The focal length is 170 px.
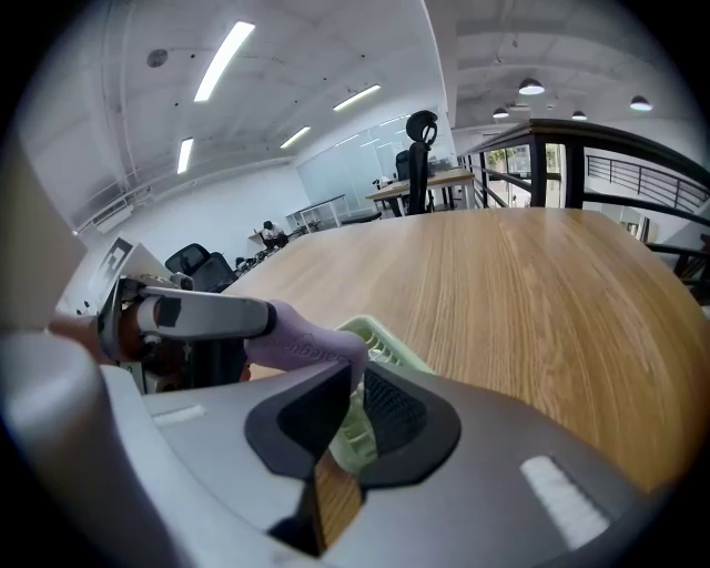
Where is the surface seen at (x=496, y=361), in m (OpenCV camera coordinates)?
(0.117, 0.071, 0.112)

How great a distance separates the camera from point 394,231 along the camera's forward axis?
448mm

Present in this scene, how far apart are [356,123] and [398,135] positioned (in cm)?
125.8

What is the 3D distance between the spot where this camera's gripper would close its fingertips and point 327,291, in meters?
0.20

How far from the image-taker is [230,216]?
4.01 metres

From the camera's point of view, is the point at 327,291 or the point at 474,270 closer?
the point at 474,270

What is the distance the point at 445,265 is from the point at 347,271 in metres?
0.18

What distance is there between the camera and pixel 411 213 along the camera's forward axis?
2.761 ft

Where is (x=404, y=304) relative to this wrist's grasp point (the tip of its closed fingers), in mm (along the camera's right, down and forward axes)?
(64, -20, 103)

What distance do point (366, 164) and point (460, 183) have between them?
13.365 ft

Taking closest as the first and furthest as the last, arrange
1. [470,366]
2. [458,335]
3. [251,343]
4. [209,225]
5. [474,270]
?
1. [251,343]
2. [470,366]
3. [458,335]
4. [474,270]
5. [209,225]

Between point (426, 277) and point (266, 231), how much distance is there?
474.1cm

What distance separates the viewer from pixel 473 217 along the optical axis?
14.57 inches

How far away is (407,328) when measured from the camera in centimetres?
17.7

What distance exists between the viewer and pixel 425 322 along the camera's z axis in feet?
0.58

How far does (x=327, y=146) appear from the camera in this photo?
433.3cm

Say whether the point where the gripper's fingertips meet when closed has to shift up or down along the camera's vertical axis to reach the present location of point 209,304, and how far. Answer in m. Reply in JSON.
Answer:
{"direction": "up", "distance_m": 0.038}

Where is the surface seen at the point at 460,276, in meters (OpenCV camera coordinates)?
(0.142, -0.003, 0.215)

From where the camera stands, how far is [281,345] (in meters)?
0.10

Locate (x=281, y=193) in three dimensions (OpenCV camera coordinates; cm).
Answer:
(-270.7, -292.2, 508.4)

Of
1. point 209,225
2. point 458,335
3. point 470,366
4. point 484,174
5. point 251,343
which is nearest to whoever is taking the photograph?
point 251,343

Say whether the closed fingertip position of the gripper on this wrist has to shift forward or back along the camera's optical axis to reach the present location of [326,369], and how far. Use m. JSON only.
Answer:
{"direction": "back", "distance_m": 0.018}

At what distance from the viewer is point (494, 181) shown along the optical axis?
3996 mm

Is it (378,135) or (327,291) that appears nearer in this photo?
(327,291)

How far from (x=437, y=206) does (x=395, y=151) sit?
6.993ft

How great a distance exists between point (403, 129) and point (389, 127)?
36.0cm

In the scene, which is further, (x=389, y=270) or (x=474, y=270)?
(x=389, y=270)
